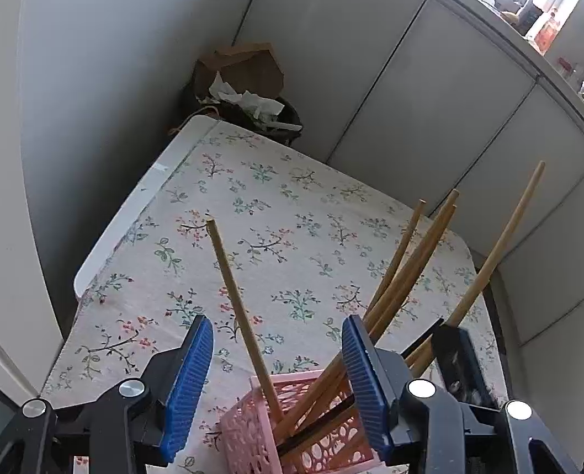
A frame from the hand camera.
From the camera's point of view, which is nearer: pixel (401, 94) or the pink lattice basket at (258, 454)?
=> pink lattice basket at (258, 454)
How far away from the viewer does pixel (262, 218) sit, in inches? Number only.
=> 17.0
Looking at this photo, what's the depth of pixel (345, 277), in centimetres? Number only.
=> 43.2
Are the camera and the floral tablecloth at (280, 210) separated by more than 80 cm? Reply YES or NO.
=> NO.
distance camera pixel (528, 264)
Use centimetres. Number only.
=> 101.6
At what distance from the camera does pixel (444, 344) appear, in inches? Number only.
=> 6.4
